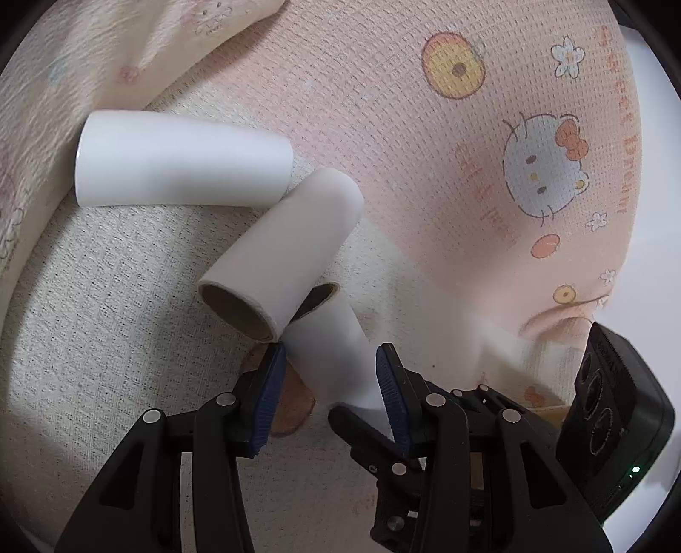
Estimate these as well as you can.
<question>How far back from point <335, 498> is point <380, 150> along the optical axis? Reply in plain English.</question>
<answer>6.5cm more distance.</answer>
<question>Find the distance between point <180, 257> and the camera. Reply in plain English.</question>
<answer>The camera is 11.0cm from point <180, 257>.</answer>
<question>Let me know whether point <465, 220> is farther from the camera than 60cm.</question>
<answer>no</answer>
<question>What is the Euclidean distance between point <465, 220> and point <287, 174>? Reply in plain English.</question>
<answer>Straight line: 25.2cm.</answer>
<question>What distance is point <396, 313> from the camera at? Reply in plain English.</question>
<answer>The depth is 22.7cm.</answer>
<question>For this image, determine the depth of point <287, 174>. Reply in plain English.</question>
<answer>That's 12.2cm.</answer>
